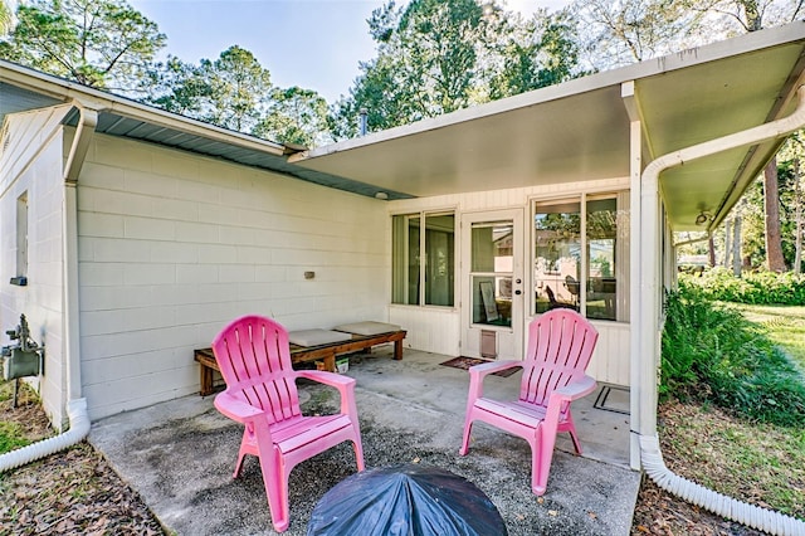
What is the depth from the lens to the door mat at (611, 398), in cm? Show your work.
Edges: (592, 405), (630, 413)
Actual size across the view ≈ 37.8 cm
Apparent size = √((630 − 592)² + (413 − 405)²) = 39 px
Focal length ≈ 400 px
Depth = focal length × actual size ÷ apparent size = 400 × 37.8 ÷ 39 = 387.7 cm
